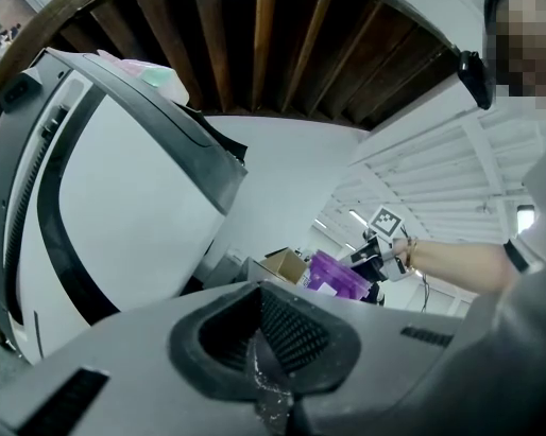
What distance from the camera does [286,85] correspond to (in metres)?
0.990

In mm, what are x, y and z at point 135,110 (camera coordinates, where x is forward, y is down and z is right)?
(139, -140, -180)

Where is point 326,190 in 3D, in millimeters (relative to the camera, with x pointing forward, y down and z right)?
(1619, -281, 560)

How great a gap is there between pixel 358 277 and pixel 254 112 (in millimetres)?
1564

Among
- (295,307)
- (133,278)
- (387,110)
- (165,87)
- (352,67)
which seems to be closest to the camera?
(295,307)

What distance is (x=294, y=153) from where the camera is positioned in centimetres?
148.9

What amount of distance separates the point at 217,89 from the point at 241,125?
1.400 feet

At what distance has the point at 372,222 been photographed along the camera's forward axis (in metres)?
0.332

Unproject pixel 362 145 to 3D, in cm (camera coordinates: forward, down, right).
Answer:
(170.2, -84.6, 109.7)

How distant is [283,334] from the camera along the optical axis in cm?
8.3

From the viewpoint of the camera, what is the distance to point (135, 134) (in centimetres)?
14.5

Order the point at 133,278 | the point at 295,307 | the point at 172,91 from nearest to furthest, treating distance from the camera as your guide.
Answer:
1. the point at 295,307
2. the point at 133,278
3. the point at 172,91

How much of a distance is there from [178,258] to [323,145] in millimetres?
1678

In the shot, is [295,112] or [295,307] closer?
[295,307]

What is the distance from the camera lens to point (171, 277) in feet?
0.798

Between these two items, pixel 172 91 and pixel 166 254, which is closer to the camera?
pixel 166 254

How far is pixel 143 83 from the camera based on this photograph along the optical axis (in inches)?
6.64

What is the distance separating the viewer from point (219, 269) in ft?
3.311

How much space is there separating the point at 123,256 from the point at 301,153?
62.19 inches

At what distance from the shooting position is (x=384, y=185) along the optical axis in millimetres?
2453

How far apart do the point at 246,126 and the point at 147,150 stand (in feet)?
4.746

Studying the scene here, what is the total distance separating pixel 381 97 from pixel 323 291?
1.591 metres

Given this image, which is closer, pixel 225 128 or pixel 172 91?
pixel 172 91
